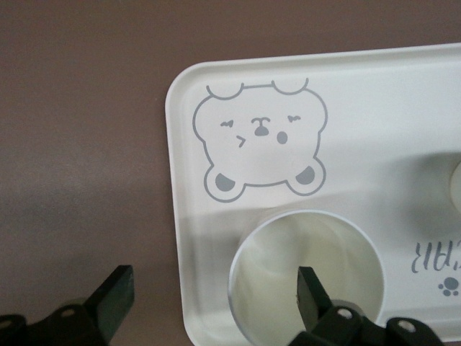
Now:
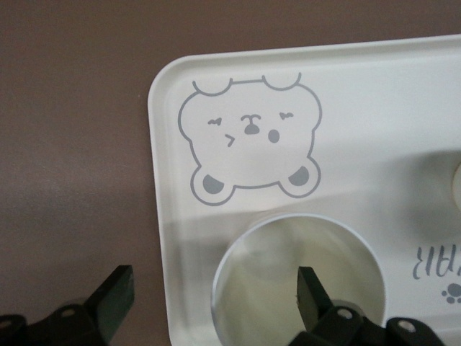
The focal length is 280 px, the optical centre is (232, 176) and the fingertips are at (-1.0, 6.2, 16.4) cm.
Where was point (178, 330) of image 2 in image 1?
[192, 317]
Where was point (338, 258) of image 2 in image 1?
[341, 252]
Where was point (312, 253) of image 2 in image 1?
[317, 247]
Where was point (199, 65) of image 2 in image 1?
[212, 71]
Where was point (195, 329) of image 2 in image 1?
[207, 316]
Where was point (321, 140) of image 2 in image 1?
[327, 142]
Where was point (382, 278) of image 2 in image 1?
[381, 272]
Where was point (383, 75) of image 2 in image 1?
[386, 80]
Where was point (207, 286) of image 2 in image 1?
[218, 277]
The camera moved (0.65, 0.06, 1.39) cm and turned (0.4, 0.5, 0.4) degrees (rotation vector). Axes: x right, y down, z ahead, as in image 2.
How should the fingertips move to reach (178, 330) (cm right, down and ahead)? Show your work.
Match in image 1: (192, 317)
Lens distortion: small
Without the rotation = (192, 317) rotated by (-0.4, -0.5, -0.4) degrees = (190, 320)
Shift in x = 190 - 178 = 12 px
Pixels from centre = 190 - 232 = -42 px
Depth = (focal length * move right - pixels from centre * move ahead) / shift = (280 * 0.65 - (-42) * 1.39) / 12 = (182 - (-58.38)) / 12 = 240.38 / 12 = 20.0 cm
Right of the camera = (x - centre x) * depth / focal length = (178 - 232) * 20.0 / 280 = -3.9 cm
Down from the camera = (y - centre y) * depth / focal length = (330 - 176) * 20.0 / 280 = 11.0 cm
Offset = (right, down, depth) - fingertips = (-3.9, 11.0, 20.0) - (-1.0, 6.2, 16.4) = (-2.9, 4.8, 3.6) cm
Between the fingers? no
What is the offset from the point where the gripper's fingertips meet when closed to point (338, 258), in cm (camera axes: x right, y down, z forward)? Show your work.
Match in image 1: (341, 252)
Lens distortion: small
Without the rotation = (341, 252) rotated by (-0.4, -0.5, -0.4) degrees = (339, 253)
Shift in y = 253 - 258 = -5 px, too small to triangulate
Estimated depth: about 18.4 cm
Right of the camera = (x - centre x) * depth / focal length = (338 - 232) * 18.4 / 280 = 7.0 cm
Down from the camera = (y - centre y) * depth / focal length = (258 - 176) * 18.4 / 280 = 5.4 cm
Offset = (right, down, depth) - fingertips = (7.0, 5.4, 18.4) - (-1.0, 6.2, 16.4) = (8.0, -0.8, 2.0) cm
Between the fingers? no
